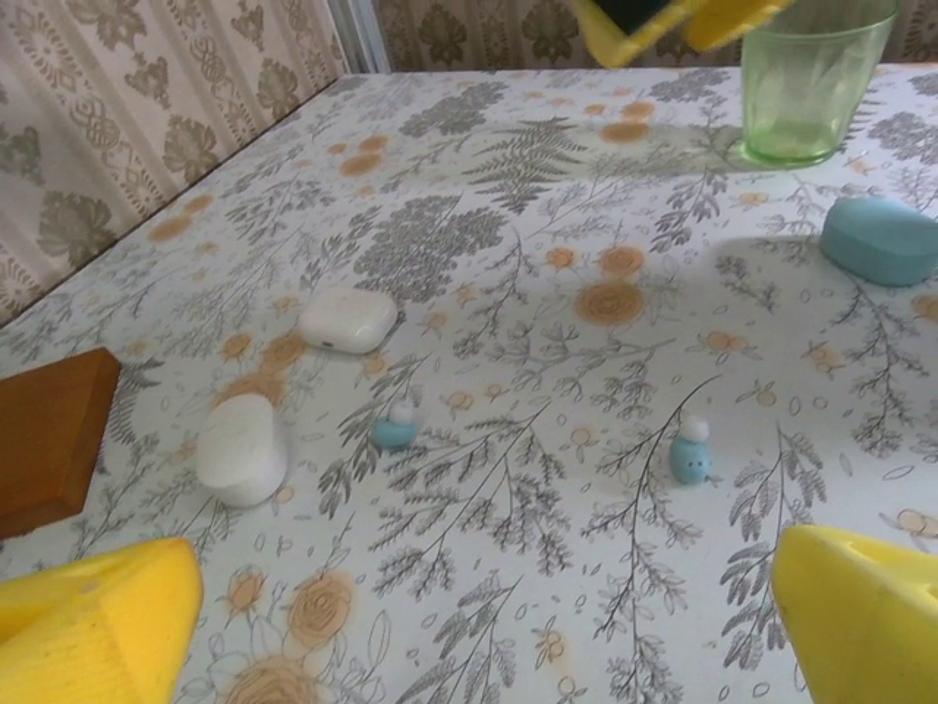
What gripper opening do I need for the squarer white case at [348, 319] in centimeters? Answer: Somewhere near 5.9 centimeters.
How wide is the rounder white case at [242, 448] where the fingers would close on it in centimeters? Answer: Something like 4.3 centimeters.
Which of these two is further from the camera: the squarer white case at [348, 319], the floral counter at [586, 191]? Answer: The floral counter is the more distant one.
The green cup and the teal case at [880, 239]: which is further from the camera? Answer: The green cup is the more distant one.
